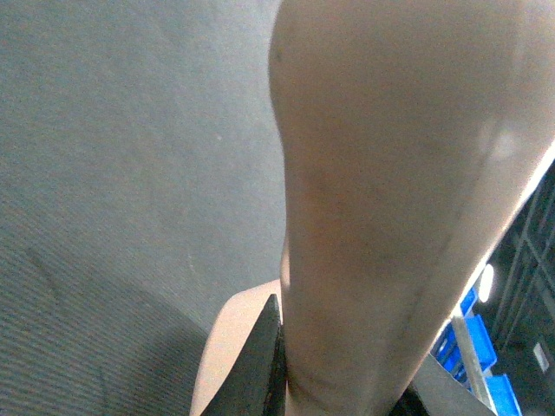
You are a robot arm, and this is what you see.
How far does the spot at pixel (390, 172) lie from the point of view of this shot? about 1.7 in
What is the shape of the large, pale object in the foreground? It is long and smooth, with curved sides.
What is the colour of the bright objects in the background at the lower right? Bright blue
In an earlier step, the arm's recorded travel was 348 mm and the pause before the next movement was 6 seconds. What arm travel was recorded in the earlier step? The recorded arm travel was 348 mm.
depth of the point at (53, 338) about 5.6 in
Work out how far the point at (60, 24) is from the camera's viewpoint. about 7.9 in
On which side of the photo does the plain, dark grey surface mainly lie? The plain, dark grey surface lies mainly on the left side of the photo.
